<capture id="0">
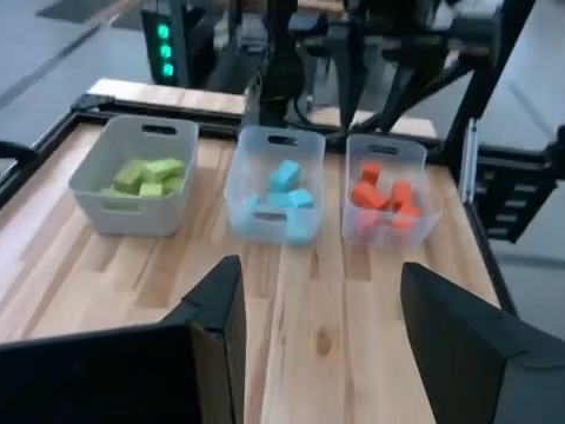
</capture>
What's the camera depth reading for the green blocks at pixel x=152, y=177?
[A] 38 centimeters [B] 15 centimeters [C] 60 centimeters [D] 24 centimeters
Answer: [C] 60 centimeters
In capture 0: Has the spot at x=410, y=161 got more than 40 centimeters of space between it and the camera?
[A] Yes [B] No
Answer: [A] Yes
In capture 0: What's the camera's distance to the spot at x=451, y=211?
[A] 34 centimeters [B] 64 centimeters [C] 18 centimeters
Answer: [B] 64 centimeters
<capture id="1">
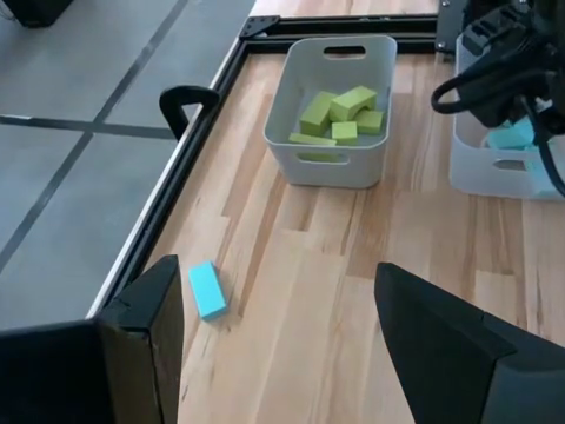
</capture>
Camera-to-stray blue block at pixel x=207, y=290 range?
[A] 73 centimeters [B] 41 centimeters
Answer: [B] 41 centimeters
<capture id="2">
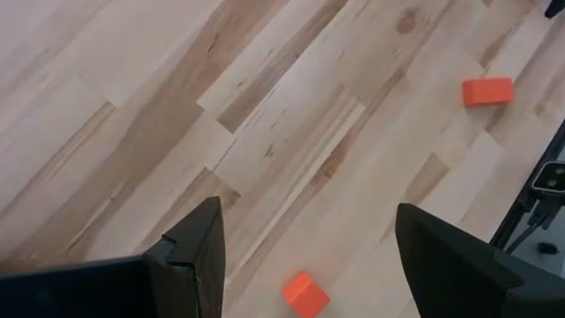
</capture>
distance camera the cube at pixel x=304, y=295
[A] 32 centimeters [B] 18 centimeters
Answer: [A] 32 centimeters
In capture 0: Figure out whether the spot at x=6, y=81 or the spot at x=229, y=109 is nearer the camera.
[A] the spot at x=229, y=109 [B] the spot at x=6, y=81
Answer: [A] the spot at x=229, y=109
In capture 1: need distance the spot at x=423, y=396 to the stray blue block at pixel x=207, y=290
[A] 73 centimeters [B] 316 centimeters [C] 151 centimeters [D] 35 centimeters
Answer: [D] 35 centimeters
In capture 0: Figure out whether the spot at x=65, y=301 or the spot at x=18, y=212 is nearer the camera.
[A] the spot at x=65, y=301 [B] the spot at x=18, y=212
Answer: [A] the spot at x=65, y=301
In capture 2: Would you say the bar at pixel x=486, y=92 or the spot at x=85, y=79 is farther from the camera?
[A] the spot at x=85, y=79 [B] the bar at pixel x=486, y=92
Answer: [B] the bar at pixel x=486, y=92
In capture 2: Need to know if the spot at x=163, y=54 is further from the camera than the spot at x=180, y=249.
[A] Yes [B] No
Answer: [A] Yes
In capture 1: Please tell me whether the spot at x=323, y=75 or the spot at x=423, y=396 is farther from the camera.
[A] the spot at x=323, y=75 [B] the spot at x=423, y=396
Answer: [A] the spot at x=323, y=75
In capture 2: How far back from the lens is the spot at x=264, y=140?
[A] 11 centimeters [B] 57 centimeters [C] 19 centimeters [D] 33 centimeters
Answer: [D] 33 centimeters
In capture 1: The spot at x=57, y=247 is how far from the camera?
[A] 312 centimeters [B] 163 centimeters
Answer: [B] 163 centimeters
